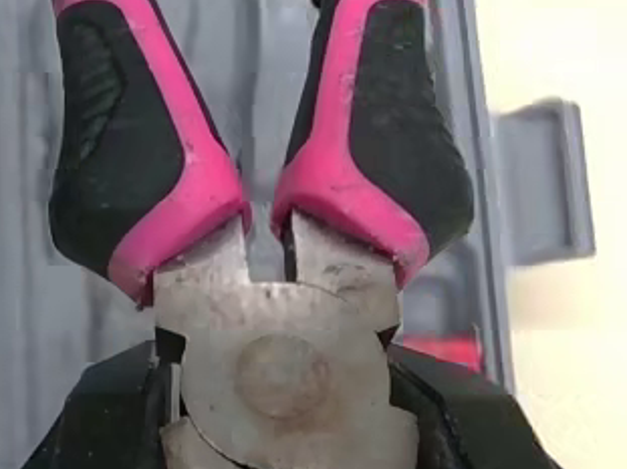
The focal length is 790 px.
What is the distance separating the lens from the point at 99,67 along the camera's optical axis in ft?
0.27

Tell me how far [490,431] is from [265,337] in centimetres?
2.3

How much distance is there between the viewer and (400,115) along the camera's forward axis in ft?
0.29

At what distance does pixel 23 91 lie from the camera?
176mm

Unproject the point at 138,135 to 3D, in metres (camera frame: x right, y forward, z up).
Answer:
(-0.018, 0.079, 0.010)

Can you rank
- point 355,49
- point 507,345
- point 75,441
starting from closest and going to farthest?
point 75,441
point 355,49
point 507,345

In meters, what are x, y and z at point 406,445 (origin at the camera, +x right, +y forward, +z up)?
(0.009, 0.073, -0.020)

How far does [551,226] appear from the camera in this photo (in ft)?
0.66

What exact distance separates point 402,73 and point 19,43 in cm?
12.1

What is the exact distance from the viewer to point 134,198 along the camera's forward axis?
0.252 ft

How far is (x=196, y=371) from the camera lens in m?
0.07

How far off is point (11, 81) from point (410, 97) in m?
0.12

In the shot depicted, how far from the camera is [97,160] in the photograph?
78 mm

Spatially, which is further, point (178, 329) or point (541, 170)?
point (541, 170)

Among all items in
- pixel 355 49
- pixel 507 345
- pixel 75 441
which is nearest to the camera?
pixel 75 441

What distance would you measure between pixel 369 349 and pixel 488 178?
0.14 meters

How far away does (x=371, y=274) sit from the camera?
8.3cm

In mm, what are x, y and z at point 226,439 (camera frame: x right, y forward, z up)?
(-8, 71, -19)

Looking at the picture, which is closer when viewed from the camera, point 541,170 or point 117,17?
point 117,17

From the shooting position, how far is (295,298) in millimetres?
80

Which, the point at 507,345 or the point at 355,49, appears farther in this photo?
the point at 507,345
